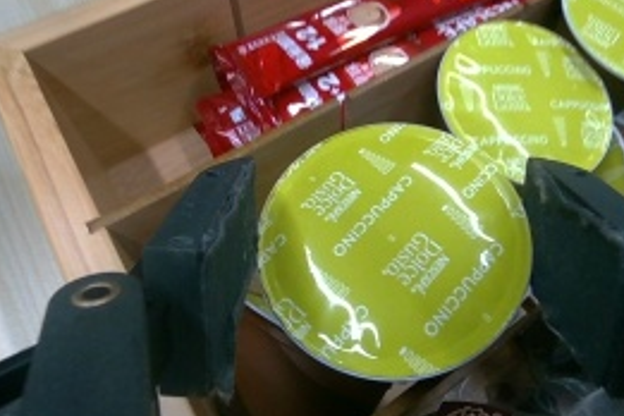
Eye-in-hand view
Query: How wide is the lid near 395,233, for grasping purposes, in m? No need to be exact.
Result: 0.05 m.
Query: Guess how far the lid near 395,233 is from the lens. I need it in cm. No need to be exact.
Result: 9 cm.
